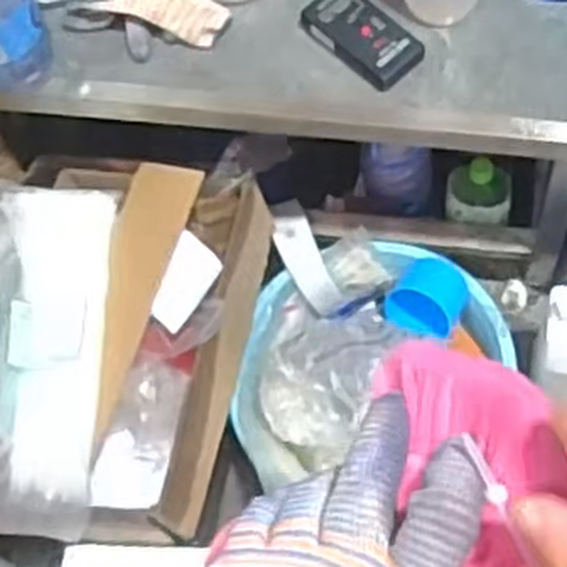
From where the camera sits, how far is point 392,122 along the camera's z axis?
109.2 cm

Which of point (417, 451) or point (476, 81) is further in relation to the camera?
point (476, 81)

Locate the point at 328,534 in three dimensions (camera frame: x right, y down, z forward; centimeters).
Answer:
(1.5, 8.4, 34.0)

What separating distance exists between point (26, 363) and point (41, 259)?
4.61 inches

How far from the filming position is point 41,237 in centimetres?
117.7

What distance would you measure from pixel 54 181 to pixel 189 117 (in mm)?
205

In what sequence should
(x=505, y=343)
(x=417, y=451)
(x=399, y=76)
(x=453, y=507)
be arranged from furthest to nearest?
(x=505, y=343) → (x=399, y=76) → (x=417, y=451) → (x=453, y=507)

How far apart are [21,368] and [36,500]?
13.9 cm

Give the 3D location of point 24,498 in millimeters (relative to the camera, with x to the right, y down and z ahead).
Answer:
(-262, 222, 1099)

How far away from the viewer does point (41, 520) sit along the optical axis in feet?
3.590

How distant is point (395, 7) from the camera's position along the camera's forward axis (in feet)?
3.694

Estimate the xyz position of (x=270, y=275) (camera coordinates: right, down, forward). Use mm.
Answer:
(-14, -10, 1297)

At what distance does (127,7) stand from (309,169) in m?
0.416

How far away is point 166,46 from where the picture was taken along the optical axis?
1.116 metres

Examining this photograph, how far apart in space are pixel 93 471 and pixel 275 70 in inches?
18.53

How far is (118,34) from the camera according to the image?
112.9 centimetres

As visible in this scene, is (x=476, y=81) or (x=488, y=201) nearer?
(x=476, y=81)

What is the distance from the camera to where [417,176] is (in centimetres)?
133.9

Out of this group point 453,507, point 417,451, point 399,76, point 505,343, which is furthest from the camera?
point 505,343

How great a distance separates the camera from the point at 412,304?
4.220 feet

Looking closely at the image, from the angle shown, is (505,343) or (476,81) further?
(505,343)

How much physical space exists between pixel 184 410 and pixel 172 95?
0.347m

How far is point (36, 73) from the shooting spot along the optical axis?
3.711 ft
